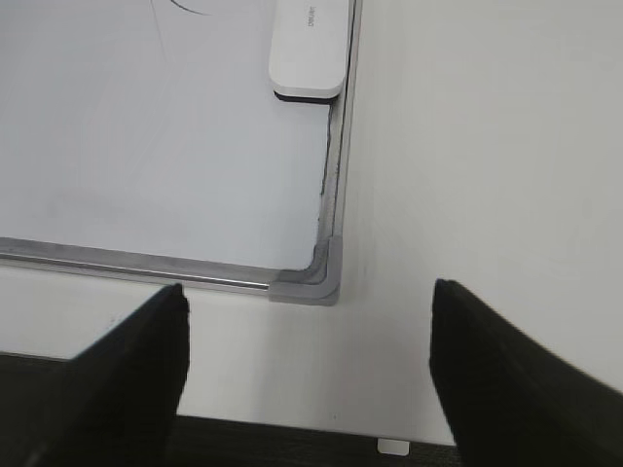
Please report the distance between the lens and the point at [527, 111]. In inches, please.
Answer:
Maybe 15.6 in.
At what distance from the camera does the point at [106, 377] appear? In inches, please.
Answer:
Estimated at 3.0 in.
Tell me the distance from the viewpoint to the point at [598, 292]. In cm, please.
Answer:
About 32.6 cm from the camera.
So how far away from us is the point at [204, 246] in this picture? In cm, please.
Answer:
Roughly 32.8 cm from the viewpoint.
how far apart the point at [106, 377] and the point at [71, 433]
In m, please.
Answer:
Just about 0.015 m.
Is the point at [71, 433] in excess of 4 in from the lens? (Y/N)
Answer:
N.
